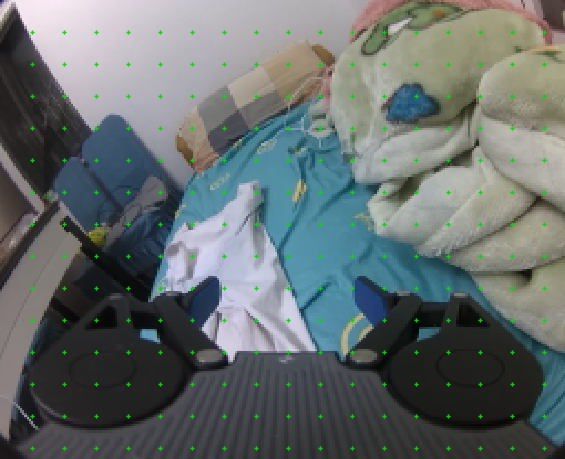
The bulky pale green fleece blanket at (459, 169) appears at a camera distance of eight inches.
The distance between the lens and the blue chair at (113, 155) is forty-eight inches.
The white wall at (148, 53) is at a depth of thirty-nine inches.
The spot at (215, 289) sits five inches from the camera.
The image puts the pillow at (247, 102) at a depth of thirty-eight inches.
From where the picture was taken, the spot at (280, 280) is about fourteen inches away.
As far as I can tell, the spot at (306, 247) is sixteen inches from the camera.
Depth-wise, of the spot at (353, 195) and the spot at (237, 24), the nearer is the spot at (353, 195).
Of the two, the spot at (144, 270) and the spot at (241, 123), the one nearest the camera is the spot at (241, 123).
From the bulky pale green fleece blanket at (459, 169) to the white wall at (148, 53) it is fifty-five inches.
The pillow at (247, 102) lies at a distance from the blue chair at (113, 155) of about thirty-four inches.
